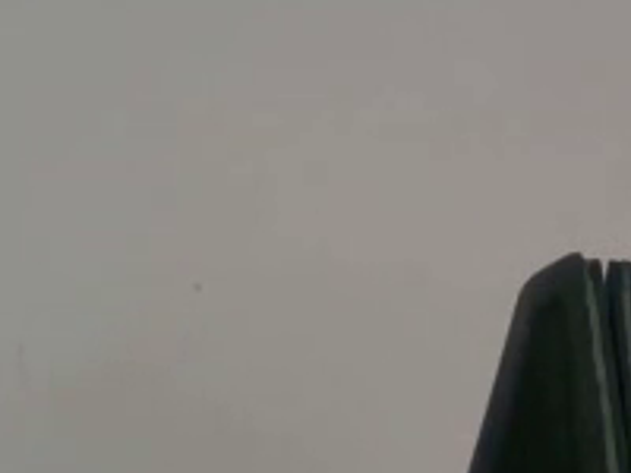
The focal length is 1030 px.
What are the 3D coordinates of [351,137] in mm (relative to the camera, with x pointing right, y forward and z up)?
(19, 486, 45)

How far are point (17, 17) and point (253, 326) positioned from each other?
275 mm

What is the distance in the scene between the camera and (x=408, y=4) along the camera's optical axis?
1.815 feet

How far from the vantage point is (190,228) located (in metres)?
0.462

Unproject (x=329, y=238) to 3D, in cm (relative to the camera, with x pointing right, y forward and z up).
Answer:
(0.8, 44.4, -0.1)

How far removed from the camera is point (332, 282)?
1.397 feet

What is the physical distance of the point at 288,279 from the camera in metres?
0.431

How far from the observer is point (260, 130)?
500 millimetres

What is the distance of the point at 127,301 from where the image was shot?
43.9 centimetres

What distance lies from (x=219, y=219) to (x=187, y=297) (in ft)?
0.147

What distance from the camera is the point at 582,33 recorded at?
1.677ft

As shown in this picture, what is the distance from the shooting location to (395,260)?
1.403ft

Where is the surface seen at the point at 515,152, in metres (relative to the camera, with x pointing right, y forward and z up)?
(0.090, 0.459, 0.038)

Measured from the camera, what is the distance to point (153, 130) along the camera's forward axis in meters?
0.514
